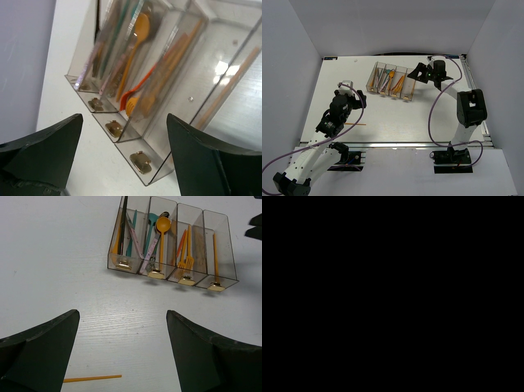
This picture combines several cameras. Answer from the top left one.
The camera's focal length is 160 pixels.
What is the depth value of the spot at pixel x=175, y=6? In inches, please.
9.9 inches
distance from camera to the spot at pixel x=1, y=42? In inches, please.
24.0 inches
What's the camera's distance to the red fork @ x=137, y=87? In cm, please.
30.1 centimetres
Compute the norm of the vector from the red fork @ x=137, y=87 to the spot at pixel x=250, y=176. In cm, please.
25.6 centimetres
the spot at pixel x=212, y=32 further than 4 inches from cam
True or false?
true
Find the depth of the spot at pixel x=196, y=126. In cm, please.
22.9 centimetres
